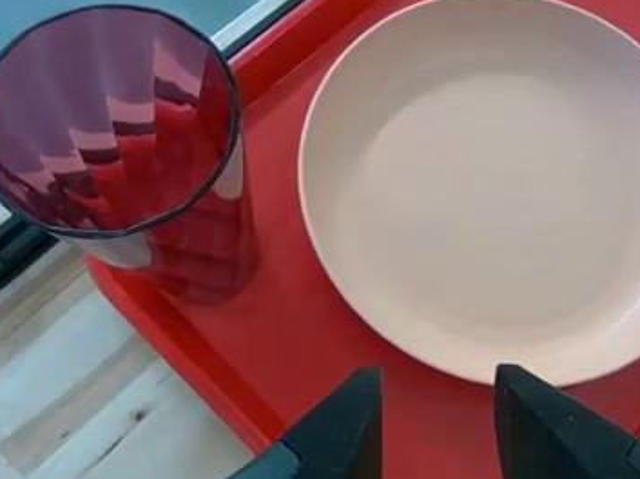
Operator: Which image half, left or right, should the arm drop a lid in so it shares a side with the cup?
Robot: Left
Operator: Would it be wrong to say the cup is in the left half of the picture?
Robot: No
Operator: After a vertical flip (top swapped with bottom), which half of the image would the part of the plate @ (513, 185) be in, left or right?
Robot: Right
